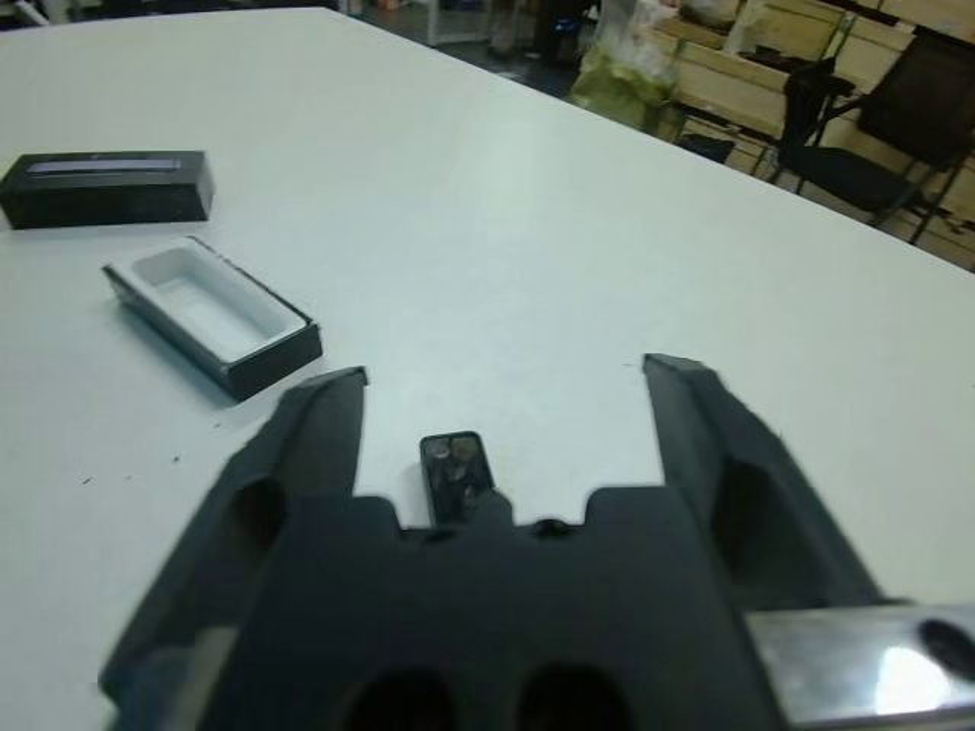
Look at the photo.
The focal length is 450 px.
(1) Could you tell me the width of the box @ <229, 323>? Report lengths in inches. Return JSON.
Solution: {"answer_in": 2.0}
